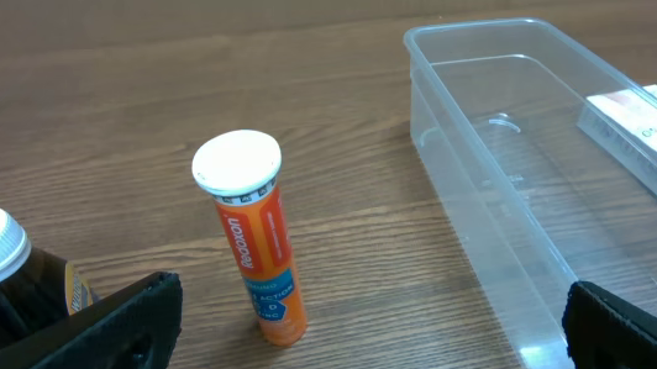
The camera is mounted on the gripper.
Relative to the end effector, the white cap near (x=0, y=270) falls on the left.
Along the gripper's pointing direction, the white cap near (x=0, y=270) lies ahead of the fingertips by 51 mm.
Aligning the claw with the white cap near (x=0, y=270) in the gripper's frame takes 149 mm to the left and 40 mm down.
